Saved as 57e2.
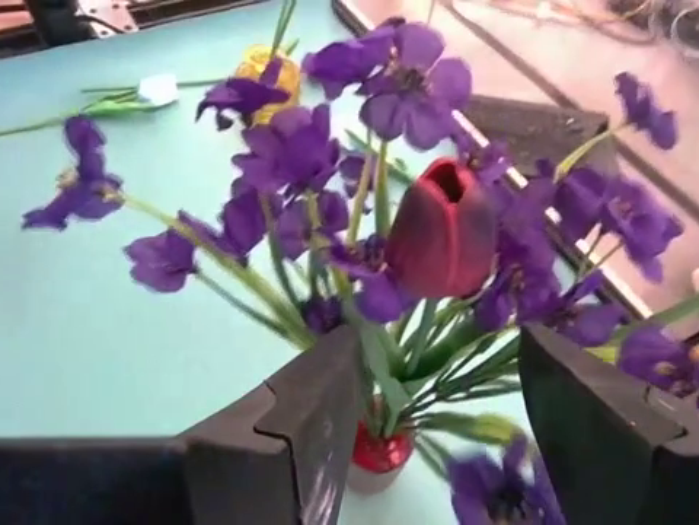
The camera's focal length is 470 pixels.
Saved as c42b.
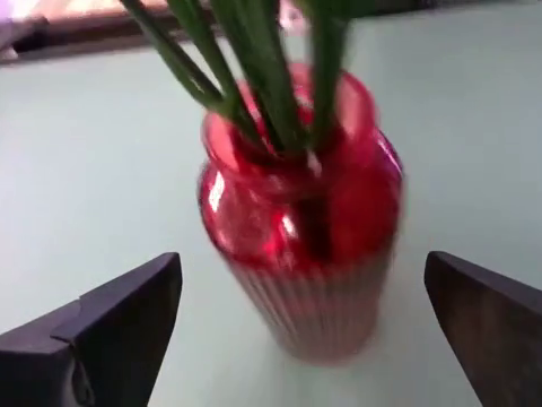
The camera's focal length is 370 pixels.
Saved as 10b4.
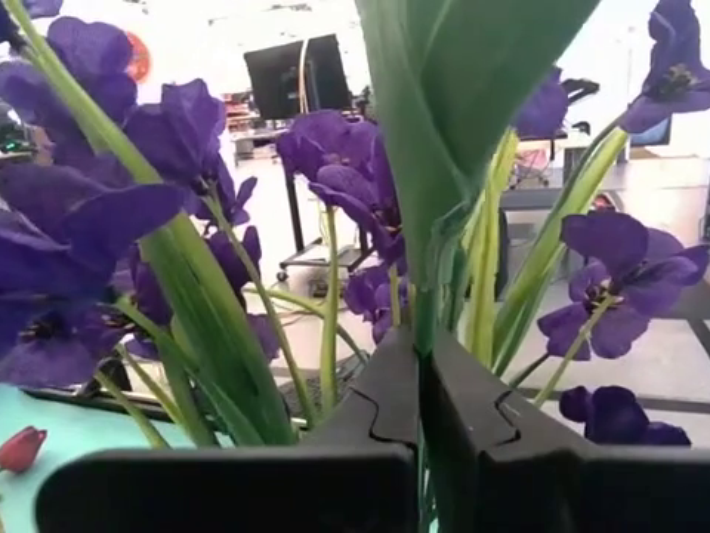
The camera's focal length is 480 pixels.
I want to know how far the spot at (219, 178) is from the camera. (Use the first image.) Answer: 57.1 cm
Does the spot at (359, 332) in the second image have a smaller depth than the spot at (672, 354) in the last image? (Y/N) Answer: Y
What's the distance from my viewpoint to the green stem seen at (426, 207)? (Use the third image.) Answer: 9.1 cm
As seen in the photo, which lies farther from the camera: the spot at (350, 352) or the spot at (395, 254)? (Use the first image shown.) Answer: the spot at (395, 254)
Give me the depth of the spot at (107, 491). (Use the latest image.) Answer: 3.6 cm
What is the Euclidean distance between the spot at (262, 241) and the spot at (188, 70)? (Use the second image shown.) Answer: 4.3 cm
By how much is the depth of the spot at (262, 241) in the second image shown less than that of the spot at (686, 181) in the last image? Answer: 377.6 cm
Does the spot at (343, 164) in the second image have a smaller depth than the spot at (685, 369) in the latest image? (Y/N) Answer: Y
